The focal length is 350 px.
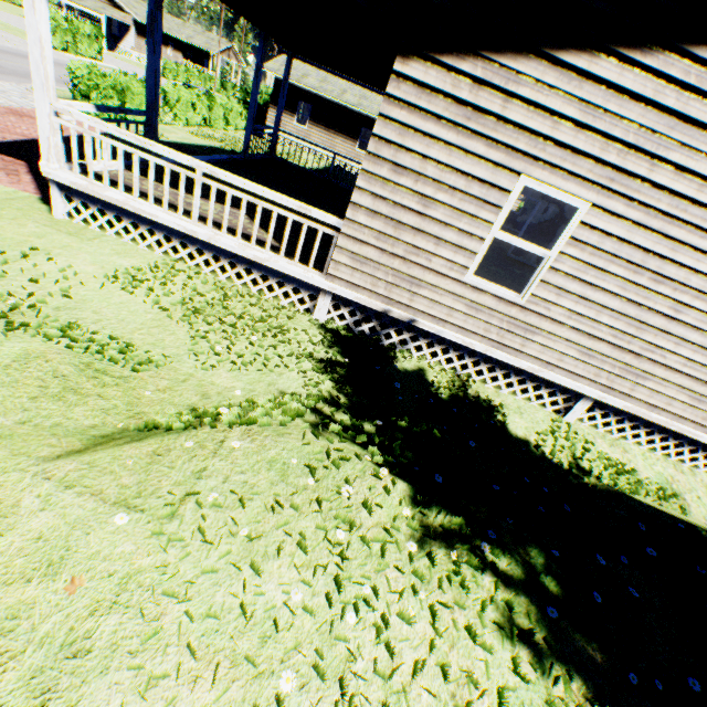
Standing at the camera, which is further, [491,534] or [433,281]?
[433,281]

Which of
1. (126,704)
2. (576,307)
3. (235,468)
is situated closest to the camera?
(126,704)

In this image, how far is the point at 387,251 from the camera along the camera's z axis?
5.59 meters

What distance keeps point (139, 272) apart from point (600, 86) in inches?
270

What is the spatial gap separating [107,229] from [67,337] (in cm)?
348

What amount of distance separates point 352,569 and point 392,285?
4.33 meters

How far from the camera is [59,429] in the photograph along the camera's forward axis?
9.83 ft

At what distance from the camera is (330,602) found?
224 centimetres

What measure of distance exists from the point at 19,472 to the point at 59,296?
127 inches

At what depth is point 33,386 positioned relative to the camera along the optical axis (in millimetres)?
3080

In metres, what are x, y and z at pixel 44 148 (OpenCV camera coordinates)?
(-4.97, -3.30, 5.70)

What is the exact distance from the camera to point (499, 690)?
2172 millimetres

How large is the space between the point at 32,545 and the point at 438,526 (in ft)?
9.10

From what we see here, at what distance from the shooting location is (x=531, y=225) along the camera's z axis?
46.1 feet

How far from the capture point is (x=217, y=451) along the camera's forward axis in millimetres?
2934

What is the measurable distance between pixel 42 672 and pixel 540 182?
20.8 ft

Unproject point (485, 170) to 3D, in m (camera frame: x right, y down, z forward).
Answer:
(1.80, -2.50, 4.82)

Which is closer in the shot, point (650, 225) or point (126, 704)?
point (126, 704)

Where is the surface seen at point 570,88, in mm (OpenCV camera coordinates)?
(2617, -3190, 4262)

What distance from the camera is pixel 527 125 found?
4504 millimetres

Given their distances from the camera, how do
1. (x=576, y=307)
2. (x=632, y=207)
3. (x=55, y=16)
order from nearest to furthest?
(x=632, y=207)
(x=576, y=307)
(x=55, y=16)

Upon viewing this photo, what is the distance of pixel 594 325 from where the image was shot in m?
5.62
